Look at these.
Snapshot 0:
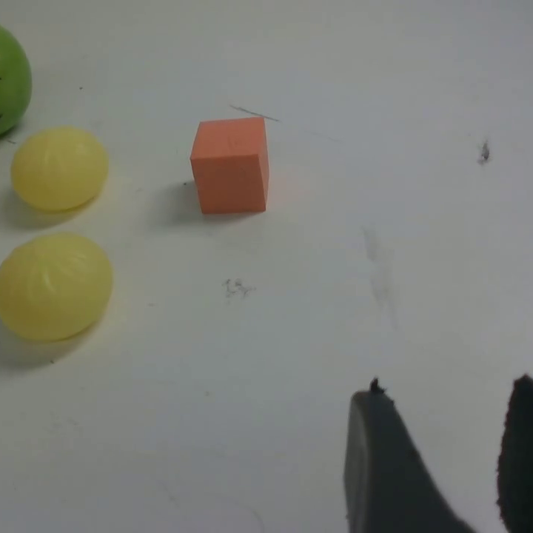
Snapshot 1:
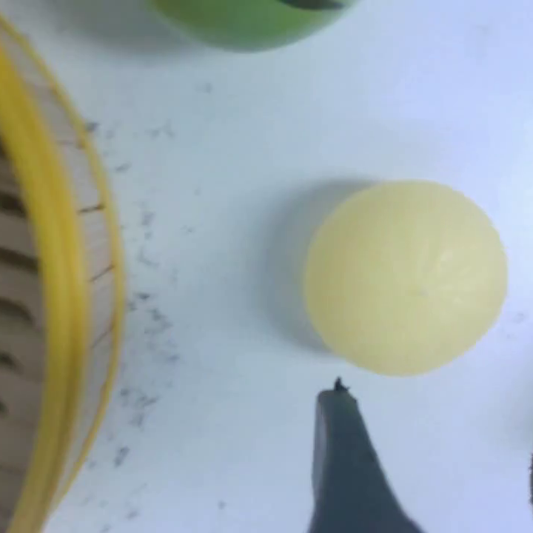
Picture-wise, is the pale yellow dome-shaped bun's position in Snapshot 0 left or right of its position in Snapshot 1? left
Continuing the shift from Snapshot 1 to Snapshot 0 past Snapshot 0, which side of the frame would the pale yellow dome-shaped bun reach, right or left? left
